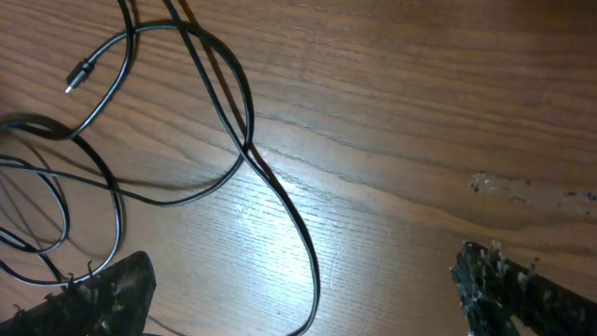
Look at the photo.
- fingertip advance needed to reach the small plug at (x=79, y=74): 17.7 centimetres
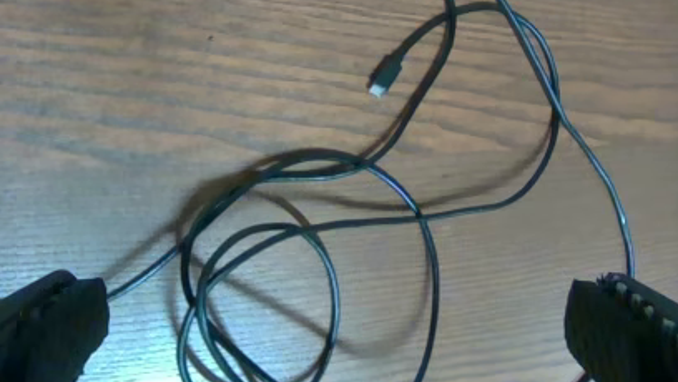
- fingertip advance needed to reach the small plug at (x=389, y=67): 26.1 centimetres
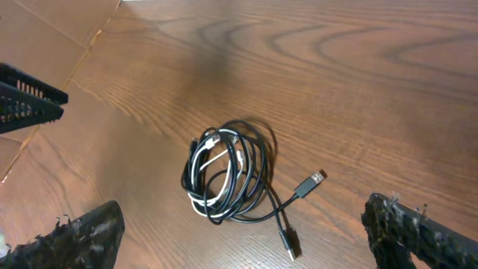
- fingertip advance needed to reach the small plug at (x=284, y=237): 14.2 centimetres
